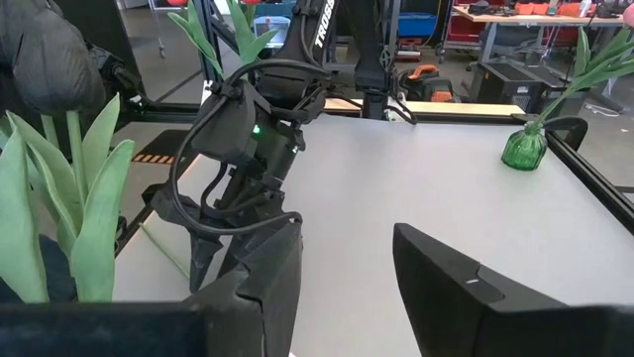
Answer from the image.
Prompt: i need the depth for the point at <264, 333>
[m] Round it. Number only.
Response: 0.06

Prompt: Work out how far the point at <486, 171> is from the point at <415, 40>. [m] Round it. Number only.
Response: 3.66

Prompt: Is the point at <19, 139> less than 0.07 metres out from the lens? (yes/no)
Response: no

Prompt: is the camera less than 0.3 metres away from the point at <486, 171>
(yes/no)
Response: no

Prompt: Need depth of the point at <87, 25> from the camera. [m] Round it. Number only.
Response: 0.72

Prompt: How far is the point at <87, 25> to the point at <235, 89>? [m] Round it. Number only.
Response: 0.69

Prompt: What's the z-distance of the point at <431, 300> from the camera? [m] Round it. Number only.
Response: 0.08

